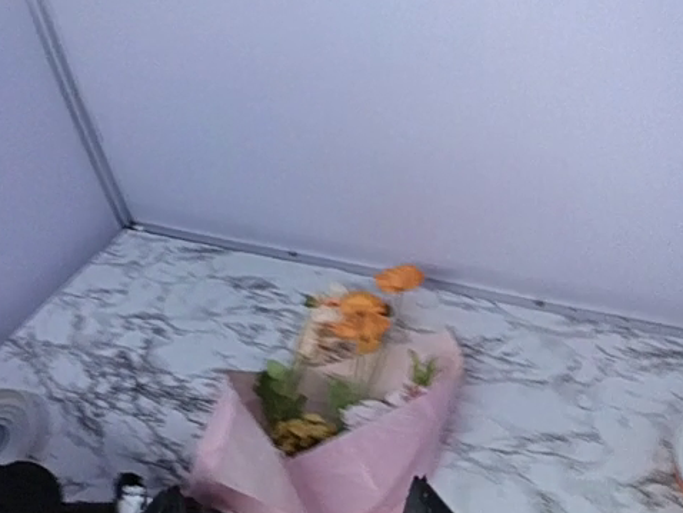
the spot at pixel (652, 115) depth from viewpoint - 0.446 m
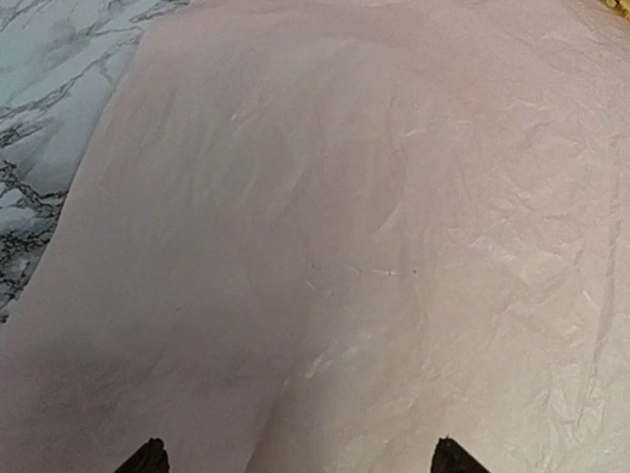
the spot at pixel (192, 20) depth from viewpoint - 0.224 m
